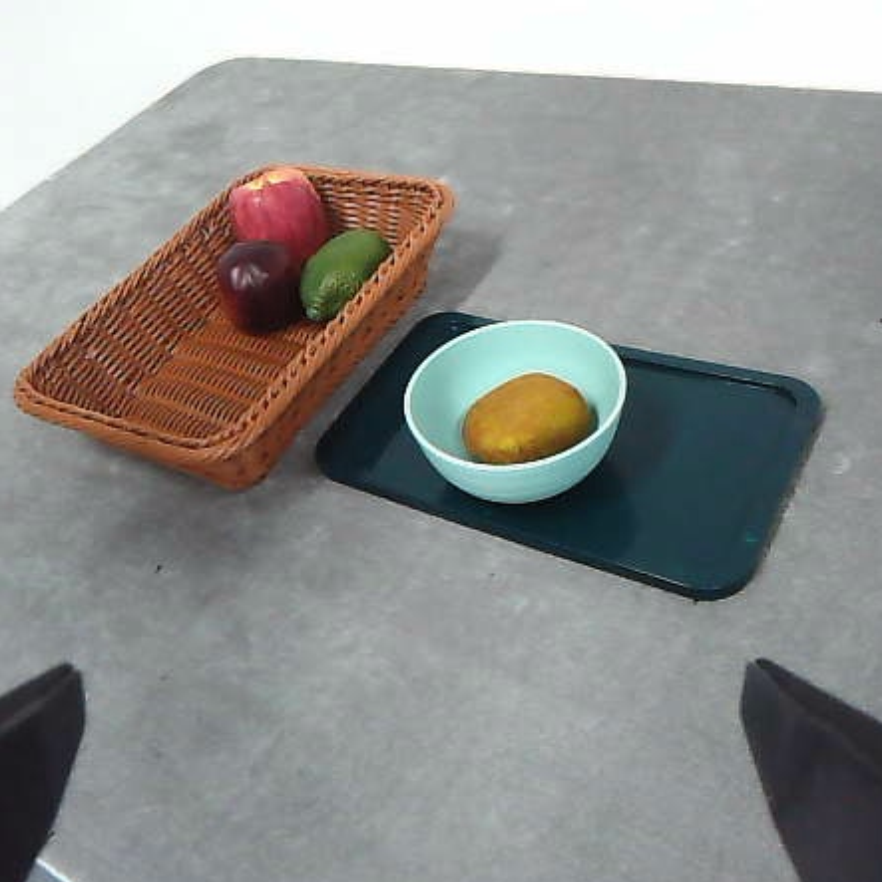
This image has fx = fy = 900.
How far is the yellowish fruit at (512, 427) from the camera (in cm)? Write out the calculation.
True size ≈ 6.8 cm
Opposite edges: (469, 449), (579, 394)
Size in the image = √((579 − 469)² + (449 − 394)²) = 123 px
Distance from the camera = focal length × true size ÷ size in the image = 900 × 6.8 ÷ 123 = 49.8 cm
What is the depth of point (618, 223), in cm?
67.4
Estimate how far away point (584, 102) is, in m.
0.81
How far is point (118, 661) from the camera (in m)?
0.48
